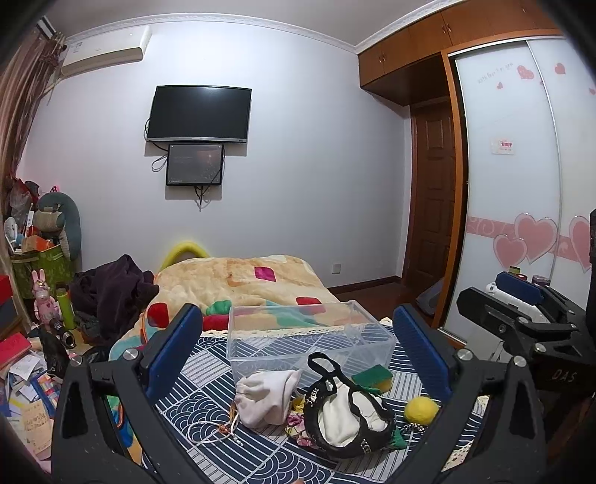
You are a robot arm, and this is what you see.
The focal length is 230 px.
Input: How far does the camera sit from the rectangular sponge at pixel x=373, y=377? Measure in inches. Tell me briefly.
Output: Approximately 11.0 inches.
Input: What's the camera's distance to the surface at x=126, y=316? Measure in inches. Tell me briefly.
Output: Estimated at 22.3 inches.
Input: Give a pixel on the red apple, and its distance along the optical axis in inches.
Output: The camera can't see the red apple from here.
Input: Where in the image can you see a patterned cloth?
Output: x=209, y=395
